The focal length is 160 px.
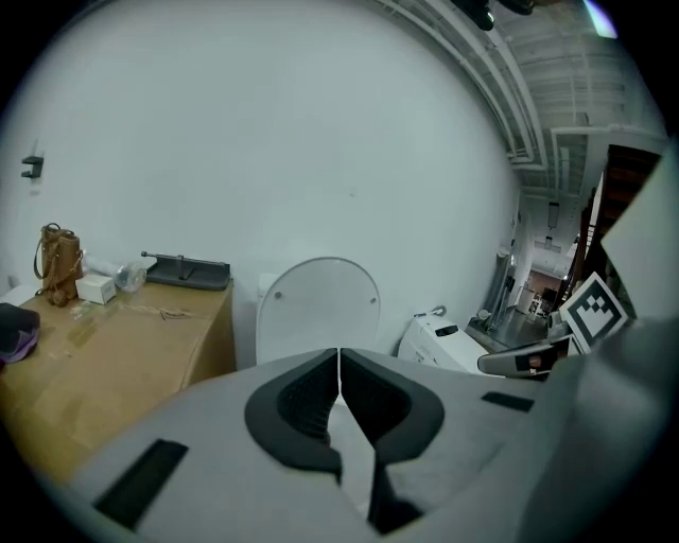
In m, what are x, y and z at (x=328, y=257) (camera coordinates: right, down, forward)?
(-0.023, -0.037, 0.401)

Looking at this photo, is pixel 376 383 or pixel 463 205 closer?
pixel 376 383

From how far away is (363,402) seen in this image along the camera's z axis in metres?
0.081

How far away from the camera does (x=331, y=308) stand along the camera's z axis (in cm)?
42.9

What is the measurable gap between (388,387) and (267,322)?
36.3 cm

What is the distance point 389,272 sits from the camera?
78.5 cm

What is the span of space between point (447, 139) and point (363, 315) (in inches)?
44.95

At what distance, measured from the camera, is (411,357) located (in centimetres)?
82.2

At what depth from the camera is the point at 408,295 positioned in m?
0.901

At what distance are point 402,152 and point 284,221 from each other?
2.071 ft

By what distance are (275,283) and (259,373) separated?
0.306m

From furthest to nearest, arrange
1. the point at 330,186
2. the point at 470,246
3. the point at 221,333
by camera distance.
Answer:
the point at 470,246 → the point at 330,186 → the point at 221,333

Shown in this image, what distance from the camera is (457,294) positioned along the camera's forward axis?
118.4 centimetres

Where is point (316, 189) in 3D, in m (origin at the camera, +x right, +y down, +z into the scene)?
(-0.076, -0.300, 0.541)

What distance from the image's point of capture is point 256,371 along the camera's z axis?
0.072 m

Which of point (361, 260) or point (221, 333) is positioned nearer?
point (221, 333)

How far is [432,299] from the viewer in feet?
3.359

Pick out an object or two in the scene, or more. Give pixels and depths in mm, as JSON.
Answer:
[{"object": "upright lid", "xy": [318, 308], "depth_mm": 414}]
